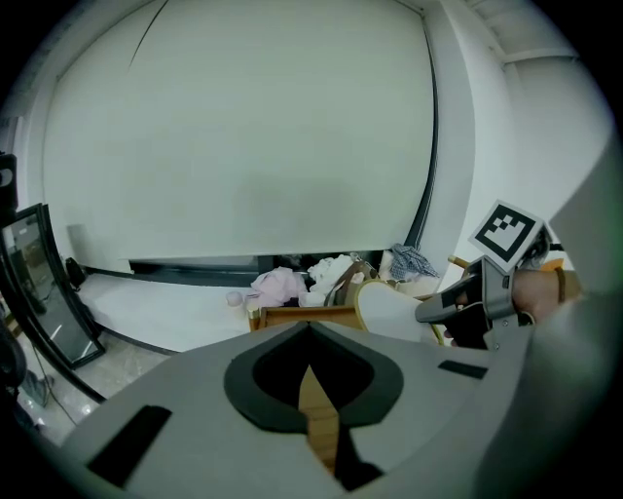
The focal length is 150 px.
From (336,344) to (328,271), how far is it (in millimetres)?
603

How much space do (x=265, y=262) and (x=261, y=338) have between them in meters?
0.640

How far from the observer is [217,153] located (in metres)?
0.440

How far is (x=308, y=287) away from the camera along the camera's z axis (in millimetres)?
794

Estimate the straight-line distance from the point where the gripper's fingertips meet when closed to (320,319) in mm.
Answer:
223

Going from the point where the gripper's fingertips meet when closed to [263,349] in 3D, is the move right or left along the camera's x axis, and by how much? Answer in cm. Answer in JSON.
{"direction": "left", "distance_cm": 3.1}

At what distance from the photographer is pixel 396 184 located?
656mm

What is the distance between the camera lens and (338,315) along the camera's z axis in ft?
1.054

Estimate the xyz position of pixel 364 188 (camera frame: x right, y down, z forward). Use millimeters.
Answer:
(267, -289, 632)

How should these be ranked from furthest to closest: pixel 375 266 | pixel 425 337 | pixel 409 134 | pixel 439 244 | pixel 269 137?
pixel 375 266 > pixel 439 244 > pixel 409 134 > pixel 269 137 > pixel 425 337

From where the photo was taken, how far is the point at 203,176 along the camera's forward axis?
1.515 feet

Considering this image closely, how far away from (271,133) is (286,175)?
0.576 feet

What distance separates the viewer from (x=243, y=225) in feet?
1.914

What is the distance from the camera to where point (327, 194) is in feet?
1.995

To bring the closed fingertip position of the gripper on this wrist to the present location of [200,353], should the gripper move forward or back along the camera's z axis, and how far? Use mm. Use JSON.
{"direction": "back", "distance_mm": 54}

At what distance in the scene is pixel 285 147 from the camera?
19.28 inches

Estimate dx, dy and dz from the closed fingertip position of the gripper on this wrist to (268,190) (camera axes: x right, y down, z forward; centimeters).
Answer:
(-16.3, -29.0, 43.7)

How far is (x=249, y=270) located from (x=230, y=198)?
0.484 metres

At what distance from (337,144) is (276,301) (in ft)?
2.357

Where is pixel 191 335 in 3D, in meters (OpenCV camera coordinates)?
(-0.592, 0.436, 0.572)

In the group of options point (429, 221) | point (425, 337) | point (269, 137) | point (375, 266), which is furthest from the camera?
point (375, 266)

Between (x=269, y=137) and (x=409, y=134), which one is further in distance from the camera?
(x=409, y=134)

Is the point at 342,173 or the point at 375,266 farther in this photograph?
the point at 375,266

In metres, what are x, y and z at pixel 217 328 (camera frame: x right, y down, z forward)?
(-0.440, 0.386, 0.606)

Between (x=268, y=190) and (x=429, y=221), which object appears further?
(x=429, y=221)

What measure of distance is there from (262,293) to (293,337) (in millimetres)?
605

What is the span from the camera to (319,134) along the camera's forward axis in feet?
1.613
